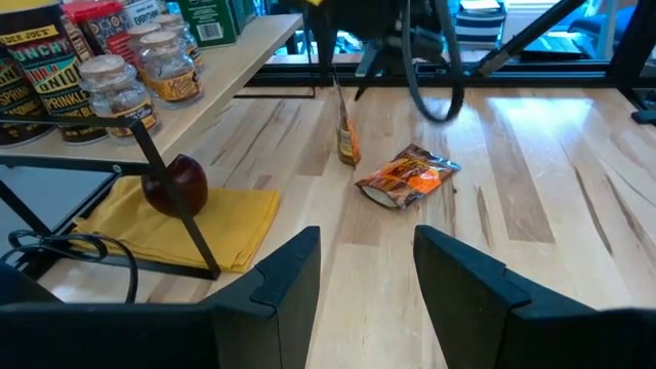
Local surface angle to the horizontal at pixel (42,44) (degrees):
84
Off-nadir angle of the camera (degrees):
50
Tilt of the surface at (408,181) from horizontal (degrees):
11
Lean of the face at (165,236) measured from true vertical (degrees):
88
